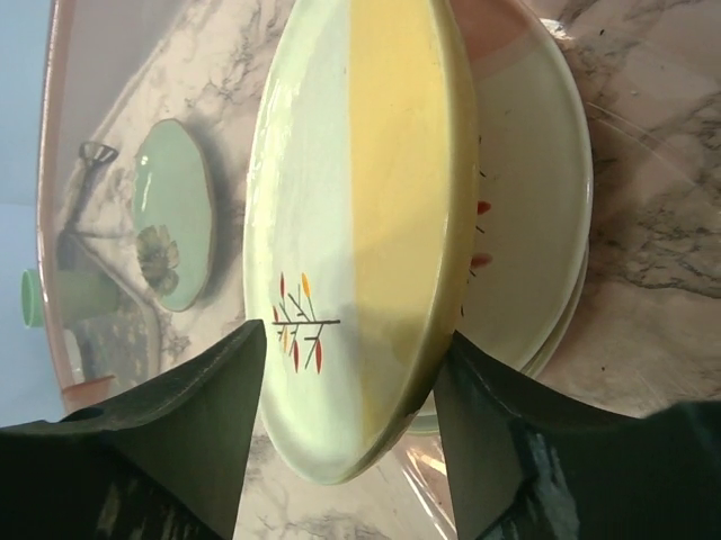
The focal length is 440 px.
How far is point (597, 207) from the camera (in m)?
0.20
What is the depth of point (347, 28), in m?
0.17
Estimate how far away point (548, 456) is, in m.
0.05
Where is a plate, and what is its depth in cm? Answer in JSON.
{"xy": [174, 222], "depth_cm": 48.4}
